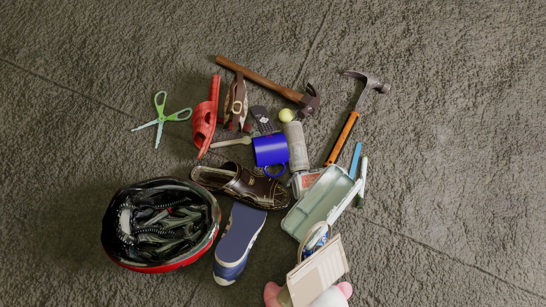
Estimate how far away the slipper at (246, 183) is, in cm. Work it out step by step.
Opposite edges: (194, 167), (289, 202)
True size across the view ≈ 25.5 cm
Size in pixels = √((289 − 194)² + (202 − 167)²) = 101 px
Focal length ≈ 390 px
Depth = focal length × true size / size in pixels = 390 × 25.5 / 101 = 98.5 cm
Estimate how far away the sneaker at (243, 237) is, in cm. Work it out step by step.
Opposite edges: (250, 206), (219, 285)
True size across the view ≈ 20.7 cm
Size in pixels = √((250 − 219)² + (285 − 206)²) = 85 px
Depth = focal length × true size / size in pixels = 390 × 20.7 / 85 = 95.0 cm
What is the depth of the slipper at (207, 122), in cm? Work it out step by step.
Opposite edges: (212, 75), (205, 153)
True size across the view ≈ 20.7 cm
Size in pixels = √((212 − 205)² + (153 − 75)²) = 78 px
Depth = focal length × true size / size in pixels = 390 × 20.7 / 78 = 103.5 cm
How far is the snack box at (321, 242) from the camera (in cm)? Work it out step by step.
Opposite edges: (297, 253), (331, 227)
True size across the view ≈ 11.0 cm
Size in pixels = √((331 − 297)² + (253 − 227)²) = 43 px
Depth = focal length × true size / size in pixels = 390 × 11.0 / 43 = 99.8 cm
